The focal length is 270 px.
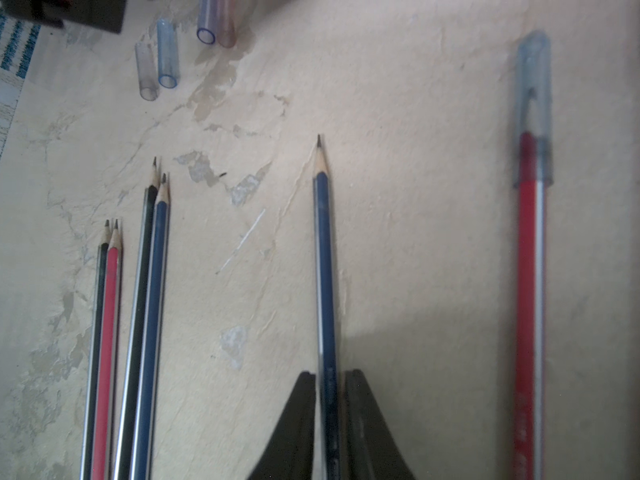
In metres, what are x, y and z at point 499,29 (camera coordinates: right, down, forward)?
(0.065, -0.071, 0.094)

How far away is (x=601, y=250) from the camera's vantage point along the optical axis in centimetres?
7.2

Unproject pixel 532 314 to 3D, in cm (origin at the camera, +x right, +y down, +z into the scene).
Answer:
(6.1, 2.0, 7.5)

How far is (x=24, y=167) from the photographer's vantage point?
0.897 ft

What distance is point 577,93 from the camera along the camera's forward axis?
0.264ft

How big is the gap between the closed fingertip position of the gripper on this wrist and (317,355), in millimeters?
14

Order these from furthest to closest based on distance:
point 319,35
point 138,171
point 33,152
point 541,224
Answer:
point 33,152 → point 138,171 → point 319,35 → point 541,224

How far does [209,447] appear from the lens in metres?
0.122

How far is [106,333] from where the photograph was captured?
0.526 feet

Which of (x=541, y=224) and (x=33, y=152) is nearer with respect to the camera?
(x=541, y=224)

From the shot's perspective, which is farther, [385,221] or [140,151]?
[140,151]

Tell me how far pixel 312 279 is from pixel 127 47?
0.240 meters

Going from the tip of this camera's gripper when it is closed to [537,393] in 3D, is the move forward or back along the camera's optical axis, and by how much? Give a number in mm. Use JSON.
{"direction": "back", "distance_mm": 24}

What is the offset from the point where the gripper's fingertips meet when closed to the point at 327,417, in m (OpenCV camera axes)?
(-0.002, 0.009, 0.001)

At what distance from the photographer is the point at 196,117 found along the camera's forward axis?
16.4cm

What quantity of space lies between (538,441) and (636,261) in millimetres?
52

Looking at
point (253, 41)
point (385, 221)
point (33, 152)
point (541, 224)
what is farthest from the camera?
point (33, 152)

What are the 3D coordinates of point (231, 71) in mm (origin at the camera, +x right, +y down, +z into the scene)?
(-51, -90, 157)

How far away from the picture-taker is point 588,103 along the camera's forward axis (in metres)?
0.079

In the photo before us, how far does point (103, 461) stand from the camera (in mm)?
146

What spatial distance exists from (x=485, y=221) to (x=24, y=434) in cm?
30.6

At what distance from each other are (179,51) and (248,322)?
0.581 ft

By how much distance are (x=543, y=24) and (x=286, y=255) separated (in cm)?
12.1

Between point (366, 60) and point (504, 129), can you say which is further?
point (366, 60)

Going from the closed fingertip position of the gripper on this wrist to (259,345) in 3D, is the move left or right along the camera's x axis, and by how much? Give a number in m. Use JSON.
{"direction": "left", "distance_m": 0.031}

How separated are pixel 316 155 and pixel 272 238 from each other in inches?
1.59

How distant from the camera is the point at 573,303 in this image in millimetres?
73
